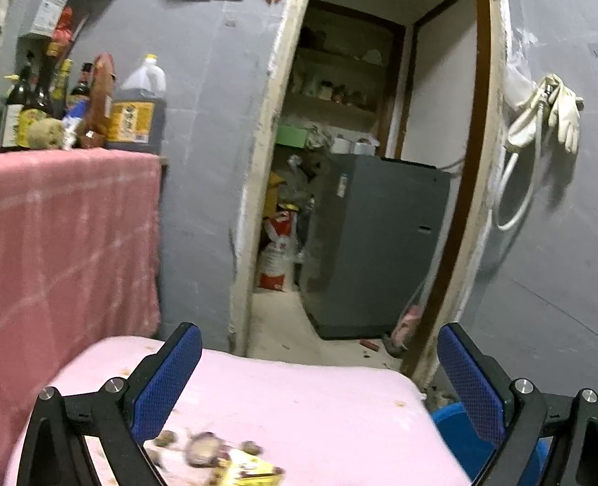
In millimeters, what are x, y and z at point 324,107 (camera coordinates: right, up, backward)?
(170, 972, -1837)

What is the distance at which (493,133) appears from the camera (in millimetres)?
704

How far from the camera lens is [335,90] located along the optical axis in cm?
180.5

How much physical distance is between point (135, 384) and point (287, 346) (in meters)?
1.217

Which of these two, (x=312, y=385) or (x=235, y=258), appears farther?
(x=235, y=258)

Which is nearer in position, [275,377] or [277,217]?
[275,377]

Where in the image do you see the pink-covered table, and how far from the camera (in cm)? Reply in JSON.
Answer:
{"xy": [315, 417], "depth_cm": 27.4}

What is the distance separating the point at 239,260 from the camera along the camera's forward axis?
2.396ft

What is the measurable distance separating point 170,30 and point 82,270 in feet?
2.073

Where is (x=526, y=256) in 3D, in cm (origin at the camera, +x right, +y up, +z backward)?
(72.6, -4.3, -68.1)

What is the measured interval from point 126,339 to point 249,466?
0.254 metres

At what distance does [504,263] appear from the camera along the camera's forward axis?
775mm

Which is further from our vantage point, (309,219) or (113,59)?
(309,219)

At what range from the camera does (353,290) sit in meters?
1.211

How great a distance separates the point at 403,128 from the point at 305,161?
29.33 inches

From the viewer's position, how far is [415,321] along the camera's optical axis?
3.934ft

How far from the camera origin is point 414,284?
1249 mm

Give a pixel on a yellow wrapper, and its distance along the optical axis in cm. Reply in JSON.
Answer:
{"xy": [242, 478], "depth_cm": 16.5}

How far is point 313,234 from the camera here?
150.9 centimetres
